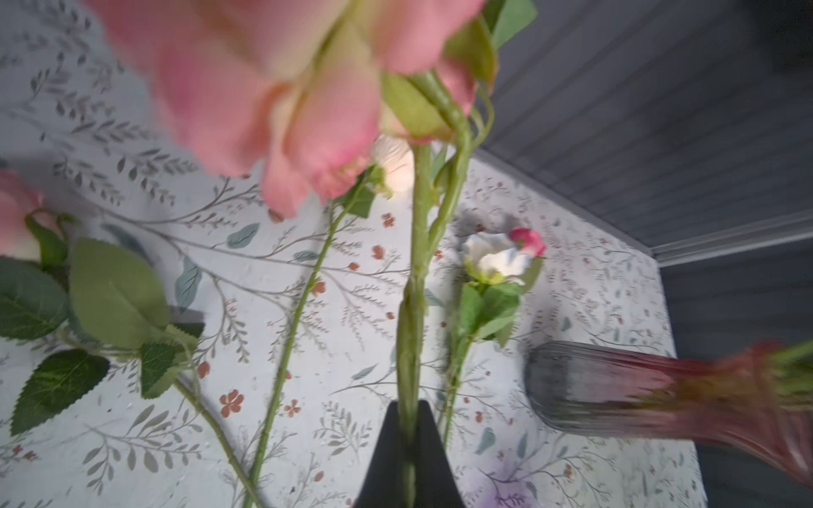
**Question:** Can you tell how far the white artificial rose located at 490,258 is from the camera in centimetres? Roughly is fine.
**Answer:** Somewhere near 32 centimeters.

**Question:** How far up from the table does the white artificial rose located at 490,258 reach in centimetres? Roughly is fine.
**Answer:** It's 7 centimeters tall.

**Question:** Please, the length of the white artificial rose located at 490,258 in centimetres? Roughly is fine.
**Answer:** It's about 8 centimeters long.

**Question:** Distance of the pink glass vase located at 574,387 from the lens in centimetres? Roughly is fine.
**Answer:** Roughly 32 centimeters.

